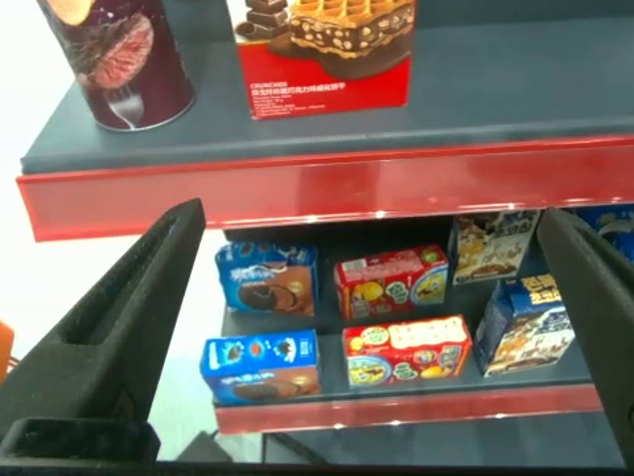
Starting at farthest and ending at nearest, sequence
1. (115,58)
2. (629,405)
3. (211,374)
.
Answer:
1. (211,374)
2. (115,58)
3. (629,405)

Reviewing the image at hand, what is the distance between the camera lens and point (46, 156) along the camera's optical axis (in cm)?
25.9

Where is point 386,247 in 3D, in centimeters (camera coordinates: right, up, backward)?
(10.2, -1.4, -62.8)

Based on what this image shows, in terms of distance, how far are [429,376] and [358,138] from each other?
39.8 centimetres

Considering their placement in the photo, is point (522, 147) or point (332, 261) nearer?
point (522, 147)

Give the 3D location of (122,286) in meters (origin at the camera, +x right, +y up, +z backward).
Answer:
(-0.042, -0.010, -0.095)

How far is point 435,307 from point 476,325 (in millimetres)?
62

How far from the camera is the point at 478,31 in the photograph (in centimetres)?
32.6

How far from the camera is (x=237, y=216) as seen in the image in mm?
264

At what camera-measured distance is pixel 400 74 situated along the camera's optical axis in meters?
0.252

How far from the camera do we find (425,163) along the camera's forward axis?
246 mm

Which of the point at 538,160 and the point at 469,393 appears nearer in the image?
the point at 538,160

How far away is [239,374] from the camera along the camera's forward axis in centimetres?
50.6

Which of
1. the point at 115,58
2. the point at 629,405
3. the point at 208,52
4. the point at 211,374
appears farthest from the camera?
the point at 211,374

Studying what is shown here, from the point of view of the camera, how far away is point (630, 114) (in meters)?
0.243

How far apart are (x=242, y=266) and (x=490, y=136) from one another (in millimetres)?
415

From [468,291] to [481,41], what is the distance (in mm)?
407

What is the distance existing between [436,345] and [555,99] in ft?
1.065

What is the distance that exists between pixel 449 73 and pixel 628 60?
0.123m

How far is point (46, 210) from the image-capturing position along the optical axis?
0.866ft

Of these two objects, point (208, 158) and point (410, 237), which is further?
point (410, 237)

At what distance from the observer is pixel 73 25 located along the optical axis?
227 millimetres

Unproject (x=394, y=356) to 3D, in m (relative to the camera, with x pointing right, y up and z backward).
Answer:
(0.092, -0.141, -0.509)
